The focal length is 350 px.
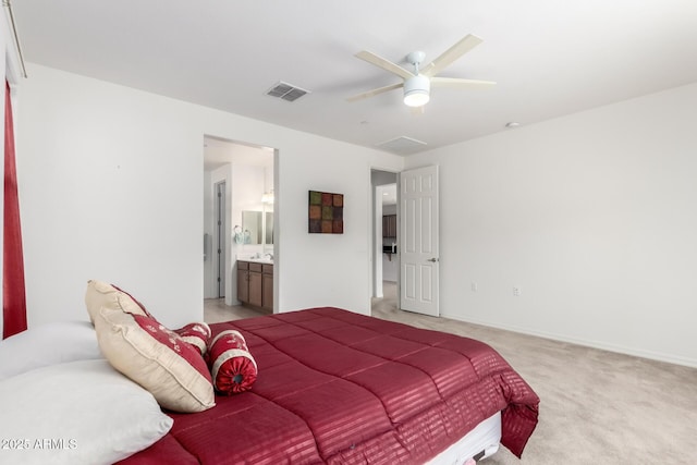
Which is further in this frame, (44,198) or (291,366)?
(44,198)

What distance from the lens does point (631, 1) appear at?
215 cm

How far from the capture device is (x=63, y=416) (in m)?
0.84

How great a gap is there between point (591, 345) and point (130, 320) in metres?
4.47

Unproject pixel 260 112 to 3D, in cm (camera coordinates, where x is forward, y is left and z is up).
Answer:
(398, 99, 135)

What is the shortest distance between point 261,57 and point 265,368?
7.67 feet

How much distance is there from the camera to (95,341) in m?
1.46

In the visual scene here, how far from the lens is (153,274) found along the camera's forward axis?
11.2 feet

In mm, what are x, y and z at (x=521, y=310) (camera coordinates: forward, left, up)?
(4516, -2205, -1002)

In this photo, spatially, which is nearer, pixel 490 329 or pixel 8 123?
pixel 8 123

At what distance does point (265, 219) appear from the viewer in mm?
6906

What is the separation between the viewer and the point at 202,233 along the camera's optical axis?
3760mm

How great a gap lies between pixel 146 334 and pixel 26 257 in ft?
8.45

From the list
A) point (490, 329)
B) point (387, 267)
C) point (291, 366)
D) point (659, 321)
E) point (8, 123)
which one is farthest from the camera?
point (387, 267)

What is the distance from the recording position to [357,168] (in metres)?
5.35

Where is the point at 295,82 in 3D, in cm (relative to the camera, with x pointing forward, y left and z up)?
(321, 48, 136)

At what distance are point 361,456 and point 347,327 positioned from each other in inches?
45.1

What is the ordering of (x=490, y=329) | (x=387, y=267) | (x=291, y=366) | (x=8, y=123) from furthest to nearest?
(x=387, y=267), (x=490, y=329), (x=8, y=123), (x=291, y=366)

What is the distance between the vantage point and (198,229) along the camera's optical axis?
12.2 feet

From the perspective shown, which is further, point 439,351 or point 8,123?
point 8,123

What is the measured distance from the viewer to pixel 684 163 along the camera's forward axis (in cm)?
338

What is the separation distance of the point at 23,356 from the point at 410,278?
5.05 m

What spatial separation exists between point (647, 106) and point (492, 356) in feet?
11.1
